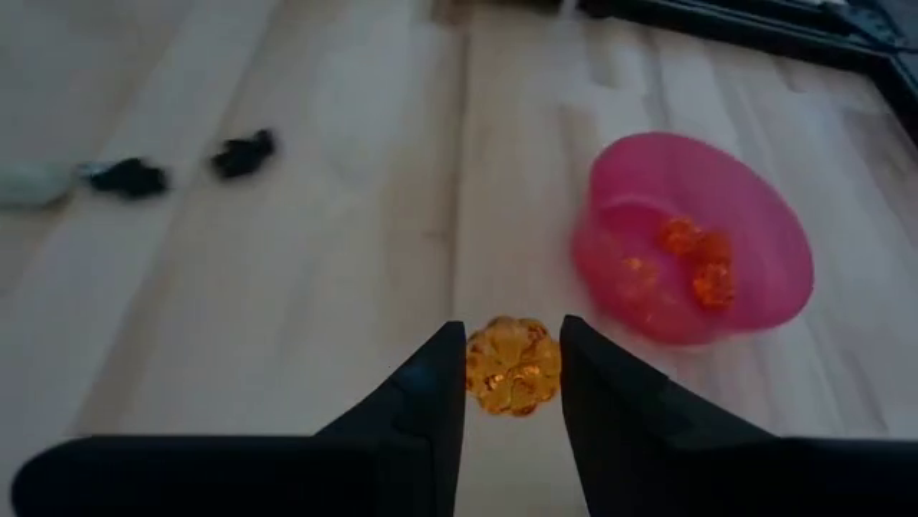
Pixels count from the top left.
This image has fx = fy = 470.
Give me the width of the pink bowl at (664, 178), please. In millimeters, please. A rough figure will do. Number only.
111
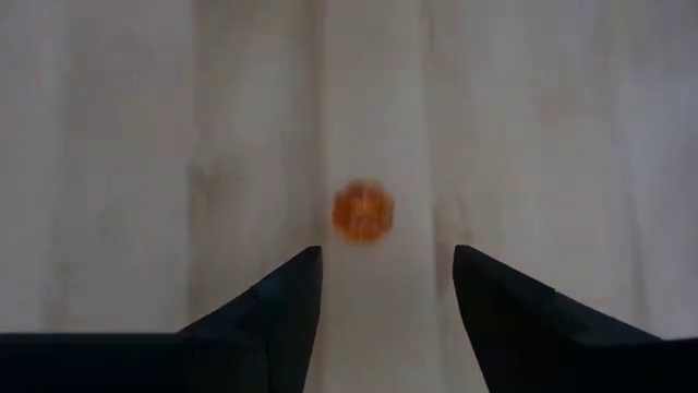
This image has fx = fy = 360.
Give me the width of the small orange pumpkin trinket at (362, 209), please. In millimeters, please. A rough figure will do. Number only.
23
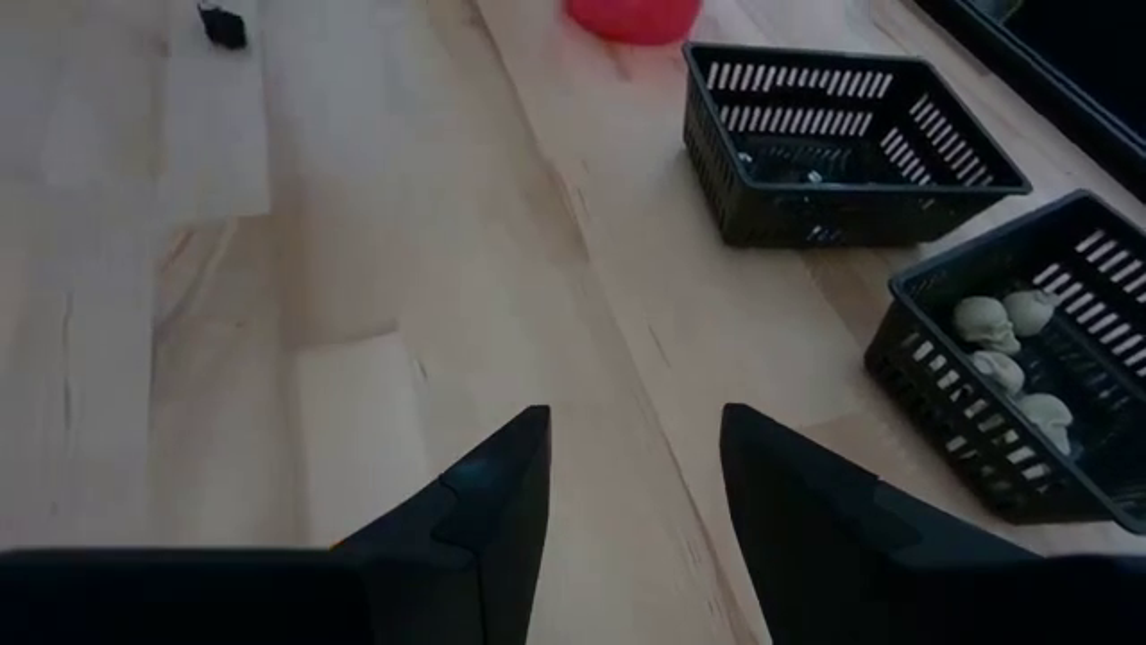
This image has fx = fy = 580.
Give me the width of the black basket at (846, 154), please. In millimeters, please. A rough figure will do. Number only.
158
